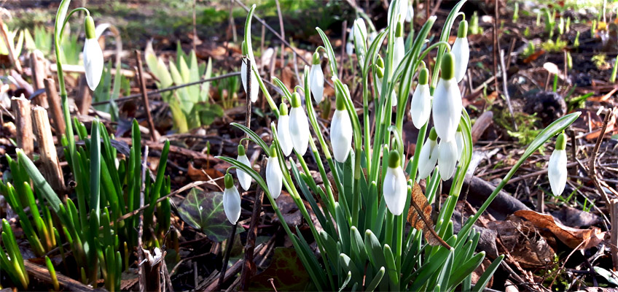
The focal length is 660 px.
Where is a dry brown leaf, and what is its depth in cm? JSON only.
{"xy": [564, 231], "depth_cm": 33.9}
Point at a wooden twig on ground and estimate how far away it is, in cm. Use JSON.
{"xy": [146, 97], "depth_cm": 44.8}
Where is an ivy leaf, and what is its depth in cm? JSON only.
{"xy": [206, 214], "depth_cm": 36.7}
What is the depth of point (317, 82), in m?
0.28
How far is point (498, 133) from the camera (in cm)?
52.0
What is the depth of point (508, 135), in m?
0.51
